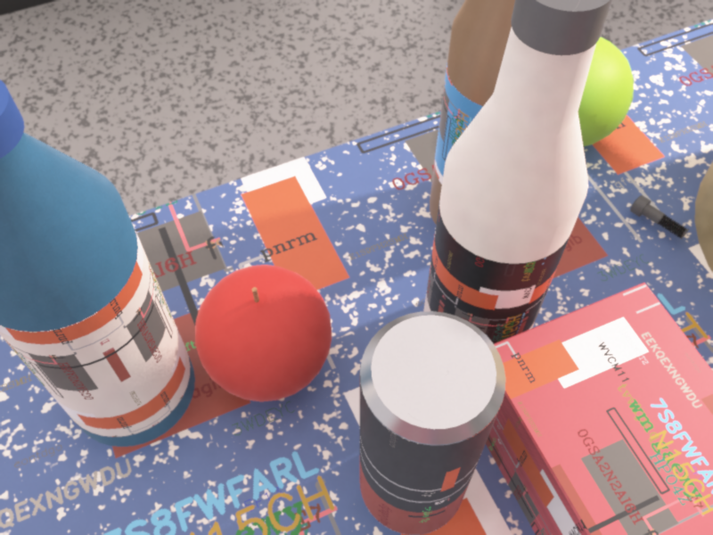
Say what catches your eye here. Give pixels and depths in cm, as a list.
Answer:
- can [425,417]: 25.5 cm
- bottle [517,174]: 28.0 cm

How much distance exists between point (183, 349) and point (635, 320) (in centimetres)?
22.6

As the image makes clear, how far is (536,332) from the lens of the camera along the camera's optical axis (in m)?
0.352

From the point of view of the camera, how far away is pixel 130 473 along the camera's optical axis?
0.381 meters

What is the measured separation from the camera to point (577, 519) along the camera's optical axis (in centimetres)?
30.5

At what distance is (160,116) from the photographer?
140.1cm

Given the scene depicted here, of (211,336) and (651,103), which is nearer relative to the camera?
(211,336)

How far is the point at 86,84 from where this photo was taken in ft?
4.756

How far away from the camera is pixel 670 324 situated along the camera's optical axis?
354mm

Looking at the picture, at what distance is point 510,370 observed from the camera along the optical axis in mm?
341

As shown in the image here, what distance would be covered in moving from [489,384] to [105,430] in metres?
0.207

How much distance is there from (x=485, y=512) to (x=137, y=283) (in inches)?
8.03

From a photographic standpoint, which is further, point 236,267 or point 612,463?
point 236,267

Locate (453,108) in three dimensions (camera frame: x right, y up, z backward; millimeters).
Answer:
(50, 83, -383)

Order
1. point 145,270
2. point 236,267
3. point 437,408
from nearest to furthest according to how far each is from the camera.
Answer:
point 437,408 → point 145,270 → point 236,267

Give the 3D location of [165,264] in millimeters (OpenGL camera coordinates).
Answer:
(-117, 2, -452)

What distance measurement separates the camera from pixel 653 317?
356mm

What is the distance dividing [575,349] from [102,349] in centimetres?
21.3
